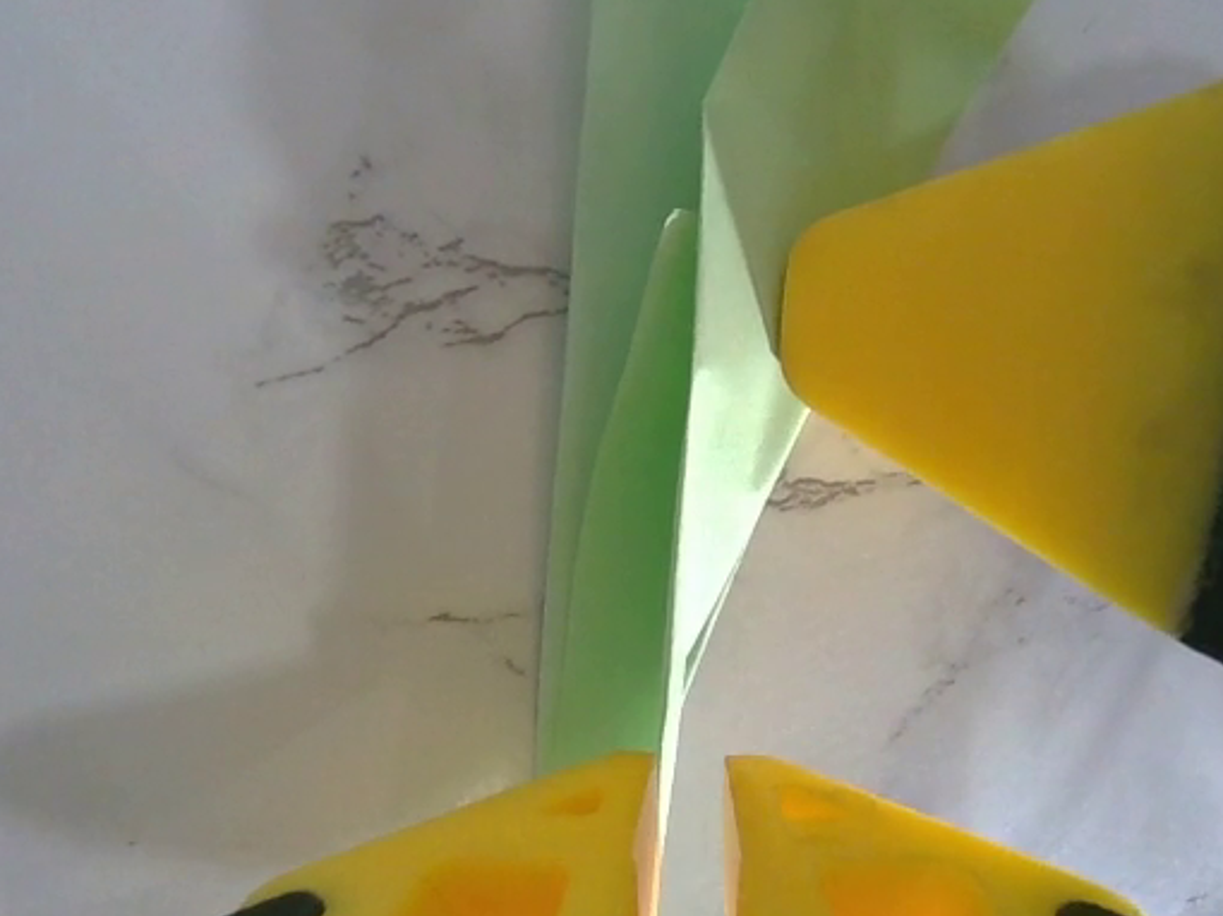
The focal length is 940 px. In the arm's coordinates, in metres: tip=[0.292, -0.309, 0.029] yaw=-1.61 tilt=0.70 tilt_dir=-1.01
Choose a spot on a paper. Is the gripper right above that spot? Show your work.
Paper: at (864, 46)
Spot straight below the gripper: (622, 757)
Offset right in the image ~ 0.036 m
Offset up in the image ~ 0.083 m
Image right, in the arm's axes = (cos(yaw), sin(yaw)) = (cos(-1.61), sin(-1.61)) = (-0.039, -0.999)
Image up, in the arm's axes = (-sin(yaw), cos(yaw)) = (0.999, -0.039)
Move = offset right * image right + offset up * image up = 0.036 * (-0.039, -0.999) + 0.083 * (0.999, -0.039) = (0.082, -0.039) m
New position = tip + move = (0.292, -0.309) + (0.082, -0.039) = (0.374, -0.348) m
Distance to move = sqrt(0.082**2 + (-0.039)**2) = 0.091 m
Lined up (within 0.02 m)? 0.091 >= 0.02, so no
